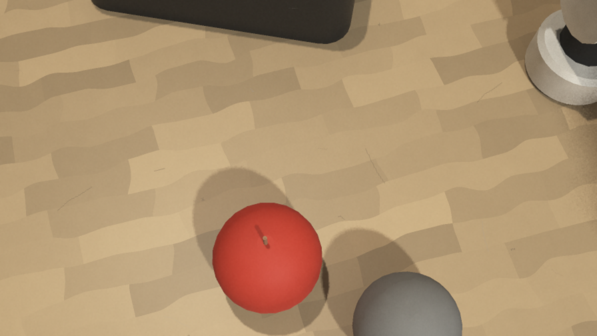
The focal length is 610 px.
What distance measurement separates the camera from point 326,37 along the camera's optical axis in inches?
19.38

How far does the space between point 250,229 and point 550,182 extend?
232 mm

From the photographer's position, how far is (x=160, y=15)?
50.3 centimetres

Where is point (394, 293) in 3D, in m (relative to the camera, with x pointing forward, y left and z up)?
(0.359, -0.056, -0.073)

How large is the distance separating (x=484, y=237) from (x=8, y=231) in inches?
13.29

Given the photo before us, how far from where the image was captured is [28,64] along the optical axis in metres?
0.490

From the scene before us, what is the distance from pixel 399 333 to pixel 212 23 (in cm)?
29.1

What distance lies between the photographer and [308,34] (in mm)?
491

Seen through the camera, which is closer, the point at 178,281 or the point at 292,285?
the point at 292,285

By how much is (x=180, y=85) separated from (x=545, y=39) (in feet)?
0.924

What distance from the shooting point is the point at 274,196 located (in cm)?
44.7

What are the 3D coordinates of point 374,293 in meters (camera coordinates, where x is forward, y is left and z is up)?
(0.367, -0.045, -0.075)

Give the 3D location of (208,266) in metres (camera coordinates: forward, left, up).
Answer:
(0.426, 0.063, -0.068)

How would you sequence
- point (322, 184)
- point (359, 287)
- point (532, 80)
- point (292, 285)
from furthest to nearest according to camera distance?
point (532, 80)
point (322, 184)
point (359, 287)
point (292, 285)

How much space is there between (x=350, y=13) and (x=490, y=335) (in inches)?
10.21

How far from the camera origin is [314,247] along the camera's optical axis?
38.0 cm

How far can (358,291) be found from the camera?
1.379 ft

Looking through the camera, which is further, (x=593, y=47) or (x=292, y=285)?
(x=593, y=47)

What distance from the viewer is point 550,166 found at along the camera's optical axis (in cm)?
45.9

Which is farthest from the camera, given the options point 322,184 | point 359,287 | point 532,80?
point 532,80

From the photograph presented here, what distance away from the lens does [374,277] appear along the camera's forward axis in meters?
0.424

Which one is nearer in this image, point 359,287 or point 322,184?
point 359,287

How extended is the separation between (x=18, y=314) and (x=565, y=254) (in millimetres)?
379
